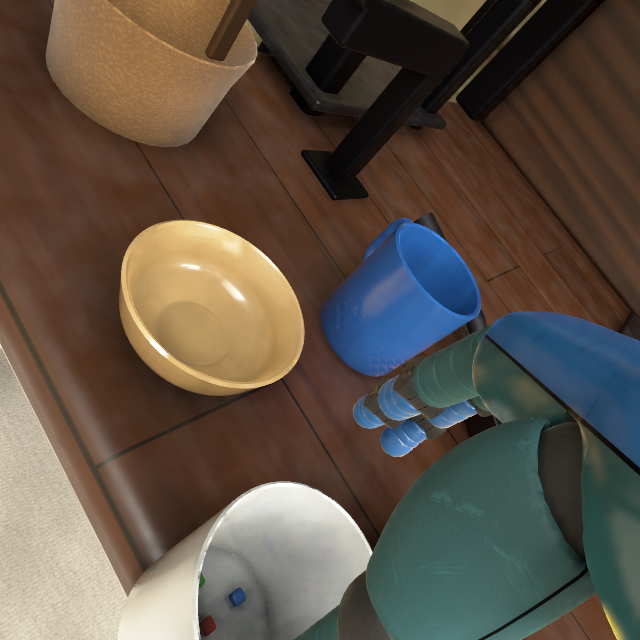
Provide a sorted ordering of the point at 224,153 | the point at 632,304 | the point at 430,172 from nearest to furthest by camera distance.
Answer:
the point at 224,153 < the point at 430,172 < the point at 632,304

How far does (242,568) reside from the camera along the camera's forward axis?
0.861 ft

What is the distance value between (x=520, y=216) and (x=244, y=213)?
2.208 feet

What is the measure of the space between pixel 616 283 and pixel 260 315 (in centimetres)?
95.5

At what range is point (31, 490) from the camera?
88.7 centimetres

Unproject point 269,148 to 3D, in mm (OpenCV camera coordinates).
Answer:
(-53, -180, 524)

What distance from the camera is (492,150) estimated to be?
1.074 meters

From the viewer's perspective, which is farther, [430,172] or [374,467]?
[430,172]

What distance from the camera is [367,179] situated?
626mm

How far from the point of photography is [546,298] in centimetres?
78.4

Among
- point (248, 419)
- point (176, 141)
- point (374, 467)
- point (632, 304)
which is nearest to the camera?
point (248, 419)

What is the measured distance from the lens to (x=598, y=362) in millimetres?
85

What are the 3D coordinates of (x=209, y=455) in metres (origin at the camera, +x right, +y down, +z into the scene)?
(-0.065, 0.080, 0.296)

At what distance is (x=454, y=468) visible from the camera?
0.279ft

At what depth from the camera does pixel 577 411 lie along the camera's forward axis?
0.080m

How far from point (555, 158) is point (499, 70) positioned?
21.7 cm

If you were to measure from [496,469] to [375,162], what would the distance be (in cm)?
63.6

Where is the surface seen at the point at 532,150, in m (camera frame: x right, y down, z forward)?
(0.459, -0.366, 1.081)

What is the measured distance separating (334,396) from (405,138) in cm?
54.5

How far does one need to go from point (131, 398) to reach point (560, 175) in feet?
3.443

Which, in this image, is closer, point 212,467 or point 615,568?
point 615,568

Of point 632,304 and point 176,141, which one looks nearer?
point 176,141

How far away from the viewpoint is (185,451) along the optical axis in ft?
0.945
